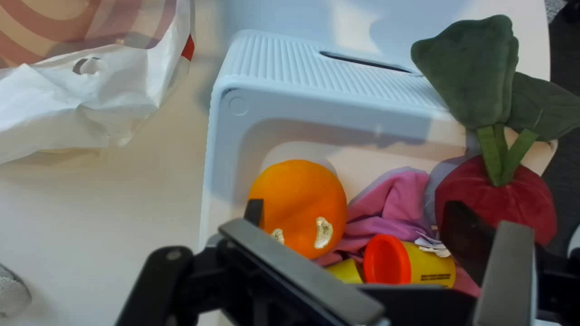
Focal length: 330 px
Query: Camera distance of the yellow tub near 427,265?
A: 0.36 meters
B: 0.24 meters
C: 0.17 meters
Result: B
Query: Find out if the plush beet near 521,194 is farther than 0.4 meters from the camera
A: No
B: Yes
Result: A
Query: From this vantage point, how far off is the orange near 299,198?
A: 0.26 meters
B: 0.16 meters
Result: A
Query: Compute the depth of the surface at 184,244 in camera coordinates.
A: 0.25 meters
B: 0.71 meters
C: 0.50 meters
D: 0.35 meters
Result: C
